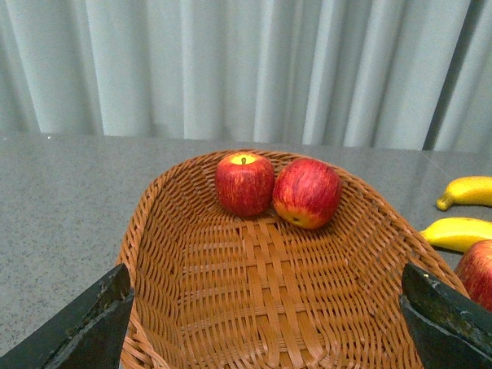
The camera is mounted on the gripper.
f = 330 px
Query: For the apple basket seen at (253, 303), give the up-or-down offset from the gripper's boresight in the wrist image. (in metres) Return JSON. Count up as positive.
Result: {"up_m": -0.141}
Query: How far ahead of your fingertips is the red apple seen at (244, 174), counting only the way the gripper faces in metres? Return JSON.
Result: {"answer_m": 0.229}
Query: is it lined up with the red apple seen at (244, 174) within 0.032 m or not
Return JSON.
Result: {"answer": false}
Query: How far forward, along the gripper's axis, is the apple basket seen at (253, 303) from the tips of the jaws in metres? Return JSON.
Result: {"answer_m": 0.115}
